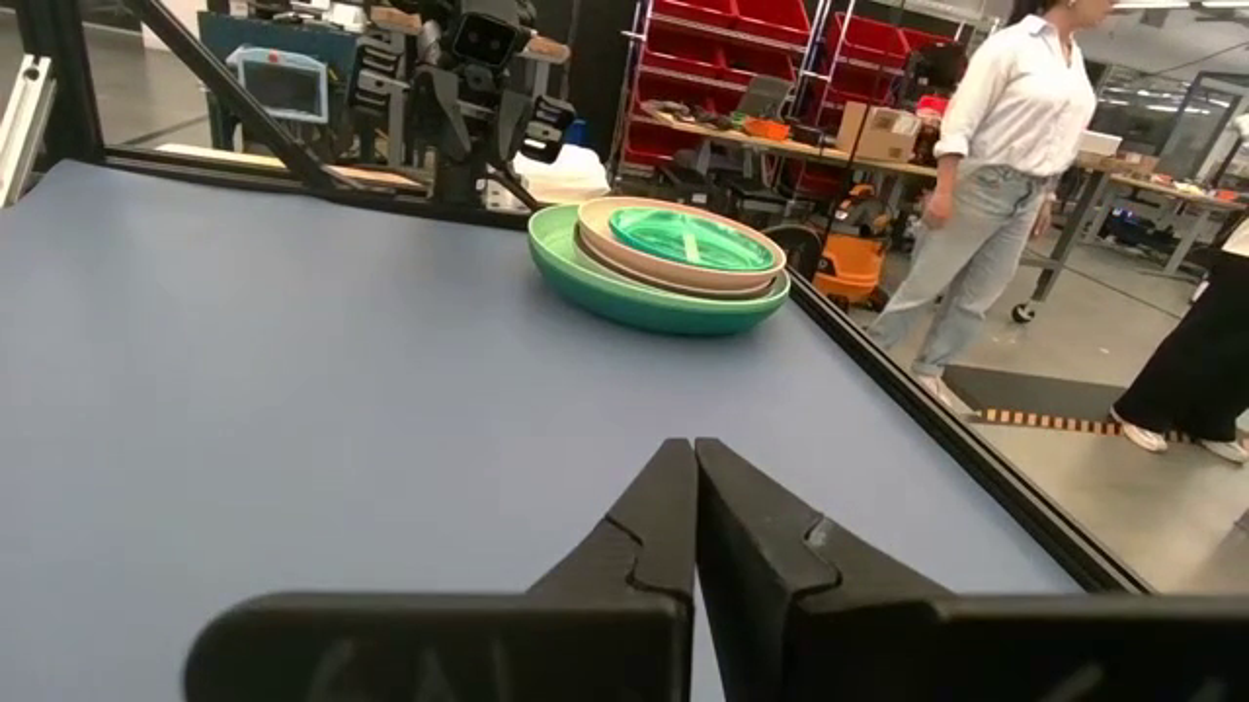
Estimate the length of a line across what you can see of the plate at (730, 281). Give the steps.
Actual span ~ 18.2 cm
Edge pixels: (580, 220), (781, 270)
Span in the image = sqrt((781 - 580)**2 + (270 - 220)**2) = 207 px
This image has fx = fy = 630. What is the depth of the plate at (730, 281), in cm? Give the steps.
Distance = focal length * actual span / span in the image = 630 * 18.2 / 207 = 55.4 cm
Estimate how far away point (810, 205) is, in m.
3.257
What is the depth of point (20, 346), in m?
0.350
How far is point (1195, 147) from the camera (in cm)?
447.4
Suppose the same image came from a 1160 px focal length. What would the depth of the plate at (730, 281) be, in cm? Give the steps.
Distance = focal length * actual span / span in the image = 1160 * 18.2 / 207 = 102.0 cm
